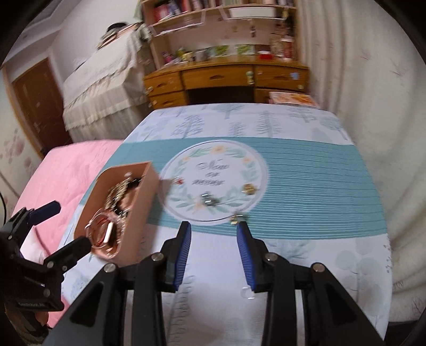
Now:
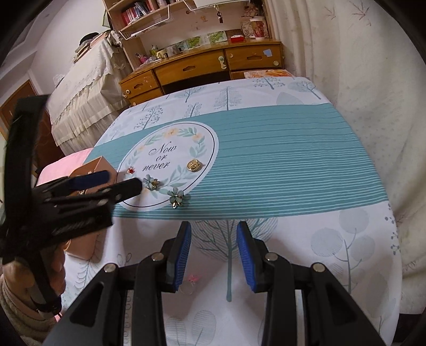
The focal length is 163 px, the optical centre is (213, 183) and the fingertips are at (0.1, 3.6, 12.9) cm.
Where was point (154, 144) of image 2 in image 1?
[201, 158]
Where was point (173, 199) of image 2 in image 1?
[233, 218]
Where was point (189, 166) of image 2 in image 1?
[245, 189]
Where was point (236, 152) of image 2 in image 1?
[283, 182]
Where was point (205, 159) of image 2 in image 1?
[258, 184]
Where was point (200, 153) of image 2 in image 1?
[252, 178]
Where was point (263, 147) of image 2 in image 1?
[304, 181]
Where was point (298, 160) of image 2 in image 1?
[329, 196]
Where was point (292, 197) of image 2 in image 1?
[324, 225]
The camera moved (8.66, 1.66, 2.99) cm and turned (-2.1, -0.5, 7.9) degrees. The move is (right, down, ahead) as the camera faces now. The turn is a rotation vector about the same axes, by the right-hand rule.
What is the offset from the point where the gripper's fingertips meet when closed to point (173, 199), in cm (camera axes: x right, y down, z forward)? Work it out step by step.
Match in image 1: (233, 218)
Lens distortion: small
Corrected for the turn = (233, 218) rotated by (2.1, 0.5, -7.9) degrees = (238, 209)
Parallax in x = 238 - 173 = 65 px
Pixels from centre = 238 - 213 = 25 px
Depth = (focal length · move right - pixels from centre · move ahead) / parallax = (163 · 8.66 - 25 · 2.99) / 65 = (1411.58 - 74.75) / 65 = 1336.83 / 65 = 20.6 cm
Right of the camera ≈ -5.2 cm
Down from the camera ≈ 2.1 cm
From the fingertips = (right, down, depth) - fingertips = (-5.2, 2.1, 20.6) - (0.1, 3.6, 12.9) = (-5.3, -1.5, 7.7) cm
Between the fingers? no
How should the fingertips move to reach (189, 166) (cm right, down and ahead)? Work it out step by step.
Match in image 1: (245, 189)
Lens distortion: small
Corrected for the turn = (245, 189) rotated by (2.1, 0.5, -7.9) degrees = (247, 178)
Parallax in x = 247 - 189 = 58 px
Pixels from centre = 247 - 213 = 34 px
Depth = (focal length · move right - pixels from centre · move ahead) / parallax = (163 · 8.66 - 34 · 2.99) / 58 = (1411.58 - 101.66) / 58 = 1309.92 / 58 = 22.6 cm
Right of the camera = (x - centre x) · depth / focal length = (189 - 213) · 22.6 / 163 = -3.3 cm
Down from the camera = (y - centre y) · depth / focal length = (166 - 183) · 22.6 / 163 = -2.4 cm
From the fingertips = (right, down, depth) - fingertips = (-3.3, -2.4, 22.6) - (0.1, 3.6, 12.9) = (-3.4, -6.0, 9.7) cm
Between the fingers? no
